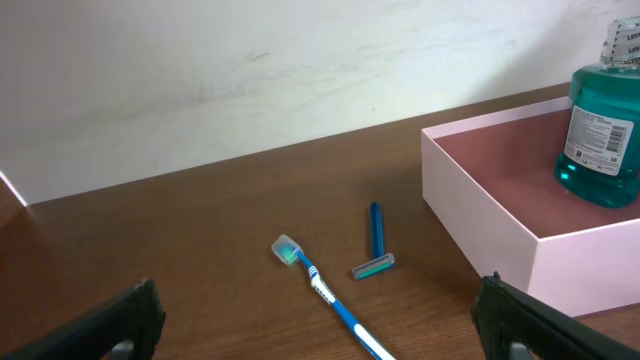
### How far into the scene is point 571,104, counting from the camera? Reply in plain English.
Looks like 359 millimeters.

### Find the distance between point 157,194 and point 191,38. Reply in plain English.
About 267 millimeters apart.

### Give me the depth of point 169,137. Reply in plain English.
Somewhere near 598 millimeters.

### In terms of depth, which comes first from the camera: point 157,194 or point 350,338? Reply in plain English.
Point 350,338.

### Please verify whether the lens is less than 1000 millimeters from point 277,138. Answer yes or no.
yes

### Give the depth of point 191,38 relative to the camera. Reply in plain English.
It's roughly 524 millimeters from the lens.

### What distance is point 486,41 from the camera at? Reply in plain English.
Somewhere near 575 millimeters.

